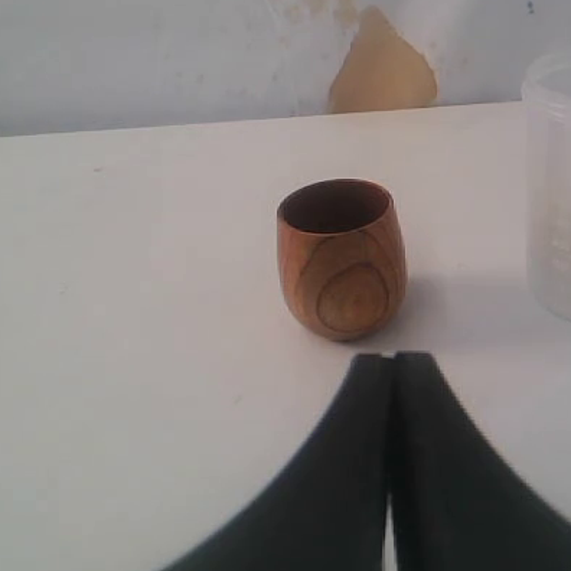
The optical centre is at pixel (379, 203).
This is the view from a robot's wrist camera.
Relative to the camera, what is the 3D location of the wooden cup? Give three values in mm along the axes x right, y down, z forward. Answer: (-21, 16, 369)
